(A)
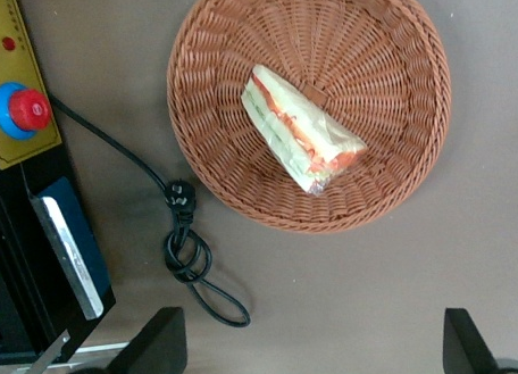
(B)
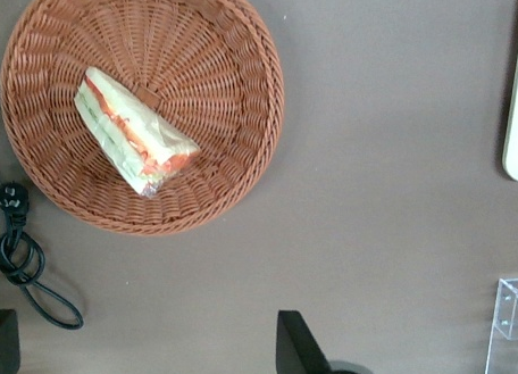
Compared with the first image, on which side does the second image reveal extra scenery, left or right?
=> right
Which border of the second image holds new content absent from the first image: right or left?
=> right
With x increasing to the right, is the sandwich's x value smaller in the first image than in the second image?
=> no
